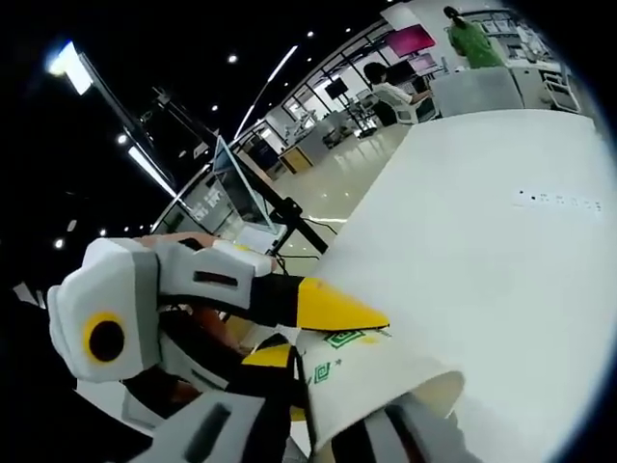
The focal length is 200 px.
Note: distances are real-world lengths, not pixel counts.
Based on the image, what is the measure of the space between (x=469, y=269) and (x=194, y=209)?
5.835 meters

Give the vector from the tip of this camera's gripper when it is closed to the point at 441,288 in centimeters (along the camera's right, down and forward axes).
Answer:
(20.3, 1.4, 14.7)

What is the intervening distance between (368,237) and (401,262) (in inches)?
5.23

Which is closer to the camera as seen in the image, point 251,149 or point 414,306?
point 414,306

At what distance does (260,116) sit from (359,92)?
9.955ft

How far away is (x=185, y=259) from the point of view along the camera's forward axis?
0.093m

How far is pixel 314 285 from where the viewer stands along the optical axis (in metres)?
0.092

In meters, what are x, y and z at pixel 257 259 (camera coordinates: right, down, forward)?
(-0.025, 0.006, 0.096)

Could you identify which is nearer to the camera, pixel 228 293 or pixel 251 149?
pixel 228 293

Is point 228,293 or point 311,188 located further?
point 311,188

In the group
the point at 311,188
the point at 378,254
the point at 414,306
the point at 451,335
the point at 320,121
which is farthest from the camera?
the point at 320,121

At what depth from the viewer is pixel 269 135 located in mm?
5439

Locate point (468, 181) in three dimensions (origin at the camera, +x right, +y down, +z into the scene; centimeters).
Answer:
(38.0, -15.6, 35.7)

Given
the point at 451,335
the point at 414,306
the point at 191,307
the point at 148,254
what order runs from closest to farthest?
the point at 148,254 → the point at 191,307 → the point at 451,335 → the point at 414,306

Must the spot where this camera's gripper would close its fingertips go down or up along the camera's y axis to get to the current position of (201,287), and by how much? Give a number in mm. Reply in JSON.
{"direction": "up", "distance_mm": 34}

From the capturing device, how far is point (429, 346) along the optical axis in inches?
8.97

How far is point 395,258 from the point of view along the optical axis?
38.4 cm

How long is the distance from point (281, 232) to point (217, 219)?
17.744 ft

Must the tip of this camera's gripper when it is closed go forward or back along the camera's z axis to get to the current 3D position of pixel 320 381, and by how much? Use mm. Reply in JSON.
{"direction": "back", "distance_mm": 62}

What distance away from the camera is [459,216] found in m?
0.329

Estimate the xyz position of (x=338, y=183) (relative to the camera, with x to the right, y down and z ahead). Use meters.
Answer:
(0.435, -0.951, 2.928)

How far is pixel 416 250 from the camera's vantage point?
0.361 m

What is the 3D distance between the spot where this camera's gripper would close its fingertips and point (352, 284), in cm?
30.5

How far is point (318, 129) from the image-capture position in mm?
4428

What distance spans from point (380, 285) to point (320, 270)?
0.192 meters

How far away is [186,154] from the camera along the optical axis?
14.017 ft

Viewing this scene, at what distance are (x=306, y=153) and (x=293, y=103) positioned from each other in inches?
91.42
